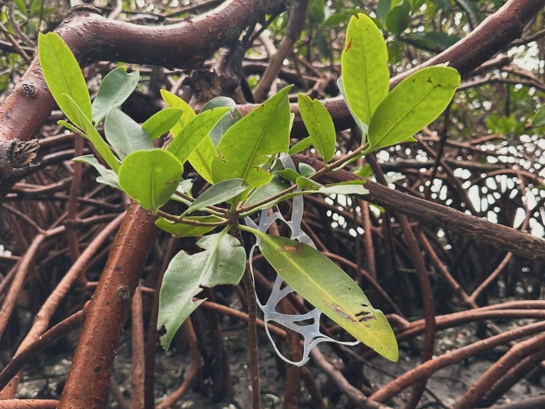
the green leaf @ (330, 292) end-to-end length - 13.3 cm.
the leaf cluster @ (249, 168) depth estimate - 38.9 cm.
the leaf cluster @ (249, 168) real width - 25.0 cm.
